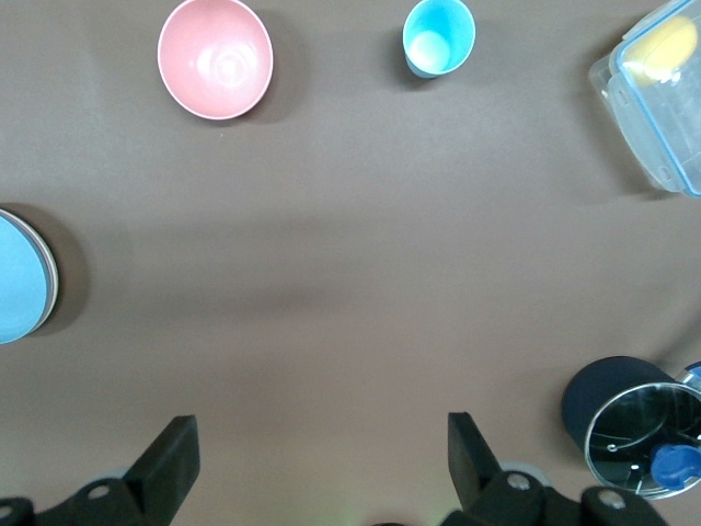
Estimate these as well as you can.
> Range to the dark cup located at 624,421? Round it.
0.57 metres
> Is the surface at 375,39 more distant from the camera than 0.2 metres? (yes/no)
yes
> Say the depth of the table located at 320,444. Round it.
0.65 metres
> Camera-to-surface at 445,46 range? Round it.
0.51 metres
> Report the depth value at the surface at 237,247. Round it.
0.59 metres
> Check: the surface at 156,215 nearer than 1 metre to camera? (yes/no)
yes
